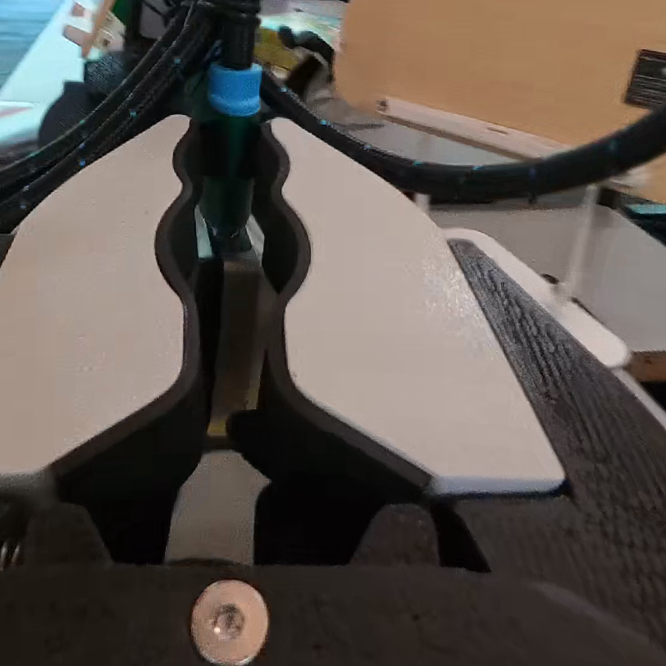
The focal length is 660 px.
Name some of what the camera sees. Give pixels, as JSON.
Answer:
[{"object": "black braided cable", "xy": [640, 144]}]

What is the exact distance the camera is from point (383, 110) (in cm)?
56.4

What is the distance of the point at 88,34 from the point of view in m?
0.532

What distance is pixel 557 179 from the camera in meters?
0.108

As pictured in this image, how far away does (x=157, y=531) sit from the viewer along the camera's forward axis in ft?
1.301

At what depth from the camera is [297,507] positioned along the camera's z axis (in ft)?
1.345

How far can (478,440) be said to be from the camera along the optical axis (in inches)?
2.97

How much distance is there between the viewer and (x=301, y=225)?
3.78 inches

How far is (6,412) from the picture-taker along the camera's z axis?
0.229 feet
